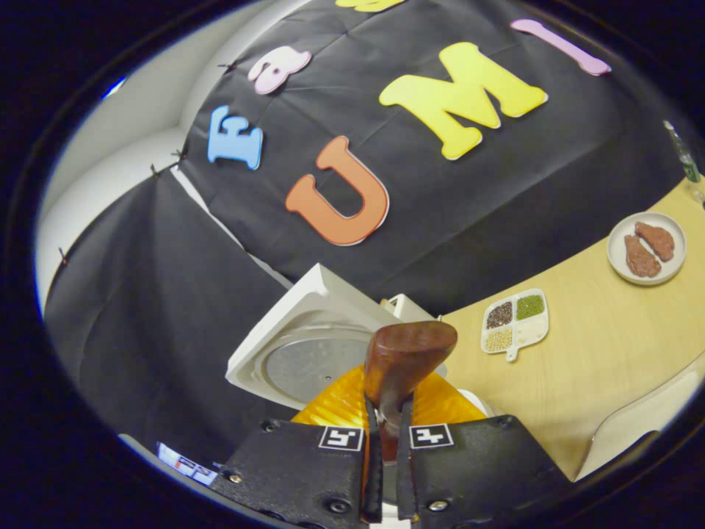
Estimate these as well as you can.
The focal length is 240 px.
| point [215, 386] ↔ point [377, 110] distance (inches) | 49.6 |
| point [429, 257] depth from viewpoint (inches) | 24.6 |
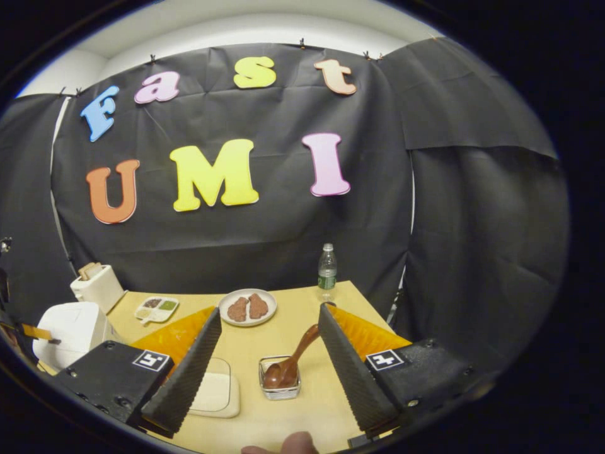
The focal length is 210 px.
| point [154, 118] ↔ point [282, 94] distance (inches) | 24.1 |
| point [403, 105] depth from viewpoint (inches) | 33.3 |
